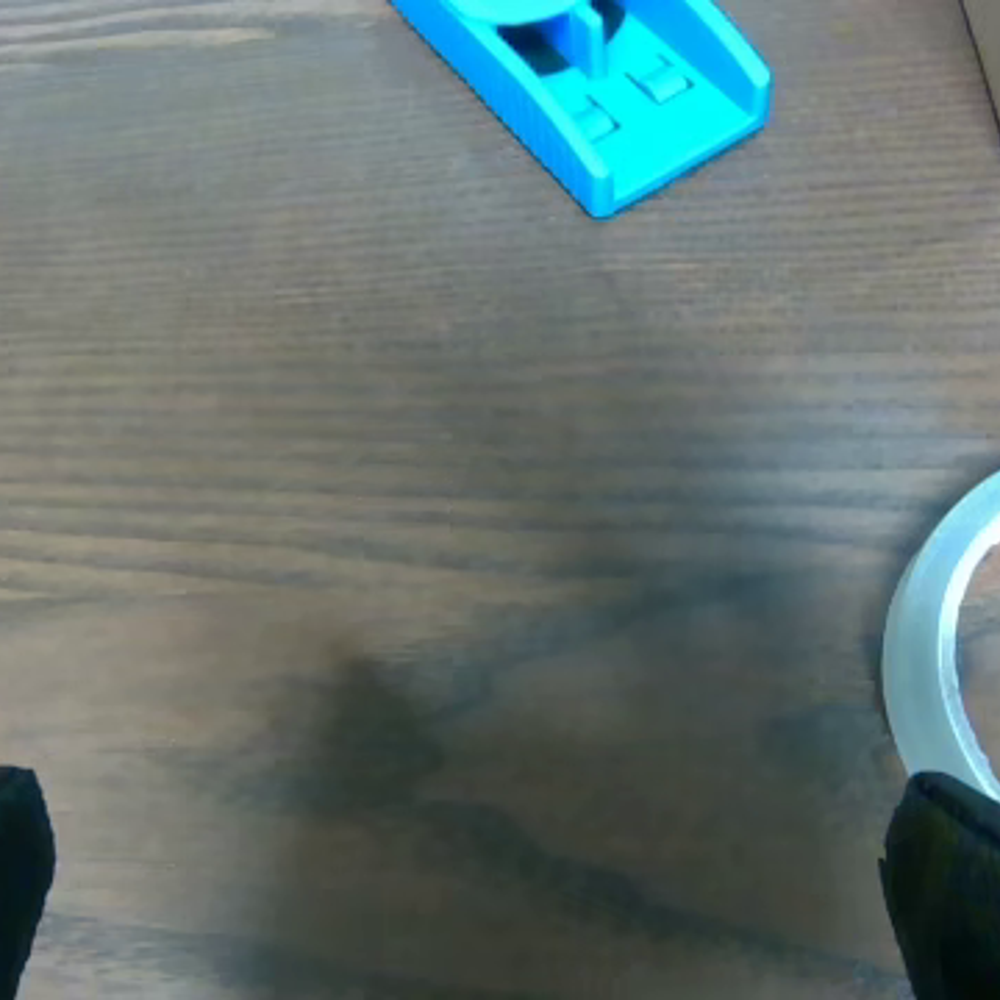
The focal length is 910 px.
Input: If someone wants to set a spoon beside the blue plastic block @ [623, 81] on the same side as the gripper, which side, right or left, in the camera's view should they use?
Output: left
Input: If the gripper pushed the blue plastic block @ [623, 81] sideways away from itself, which way would the blue plastic block @ [623, 81] slide, left or right, from the camera's view?
Output: right
